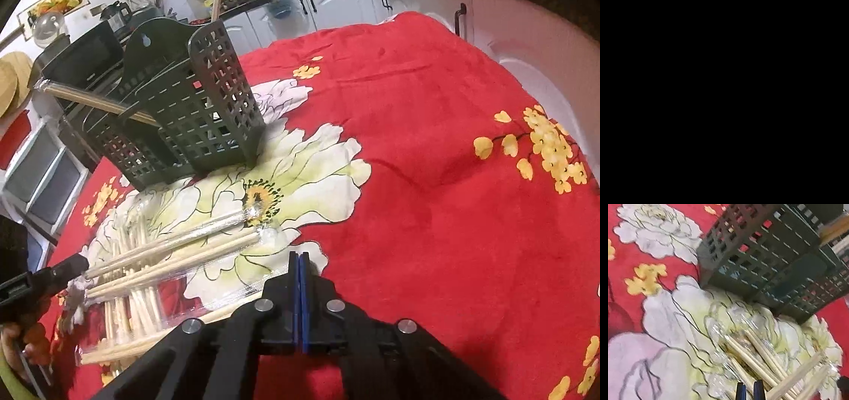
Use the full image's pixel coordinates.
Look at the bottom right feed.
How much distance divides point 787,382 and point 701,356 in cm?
7.8

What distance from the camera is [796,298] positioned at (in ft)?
0.836

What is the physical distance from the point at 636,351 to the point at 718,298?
0.338 feet

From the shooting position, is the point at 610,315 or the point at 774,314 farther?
the point at 774,314

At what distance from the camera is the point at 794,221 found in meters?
0.164

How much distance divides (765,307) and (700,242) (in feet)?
0.355

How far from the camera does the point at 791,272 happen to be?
217 mm

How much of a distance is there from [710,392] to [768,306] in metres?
0.150

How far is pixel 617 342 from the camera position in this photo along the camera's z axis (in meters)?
0.115

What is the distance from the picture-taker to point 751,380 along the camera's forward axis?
0.163 metres

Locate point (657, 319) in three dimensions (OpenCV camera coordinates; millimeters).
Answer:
(-49, 10, 143)

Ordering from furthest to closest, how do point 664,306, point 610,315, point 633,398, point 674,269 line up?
point 674,269 > point 664,306 > point 610,315 > point 633,398

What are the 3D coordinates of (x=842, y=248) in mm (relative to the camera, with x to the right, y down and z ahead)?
(160, -83, 271)

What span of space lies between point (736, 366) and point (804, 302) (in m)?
0.147

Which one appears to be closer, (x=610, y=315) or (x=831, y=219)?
(x=610, y=315)

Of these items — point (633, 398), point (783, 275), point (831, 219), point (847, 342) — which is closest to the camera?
point (633, 398)

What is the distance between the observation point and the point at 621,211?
192 mm

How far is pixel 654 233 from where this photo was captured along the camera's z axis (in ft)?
0.666

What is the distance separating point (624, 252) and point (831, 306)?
406 millimetres

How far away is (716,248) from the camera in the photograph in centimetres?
20.4

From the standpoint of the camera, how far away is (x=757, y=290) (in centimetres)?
23.2

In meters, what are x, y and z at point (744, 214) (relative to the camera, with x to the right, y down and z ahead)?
(0.013, -0.080, 0.182)

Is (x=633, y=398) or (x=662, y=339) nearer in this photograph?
(x=633, y=398)
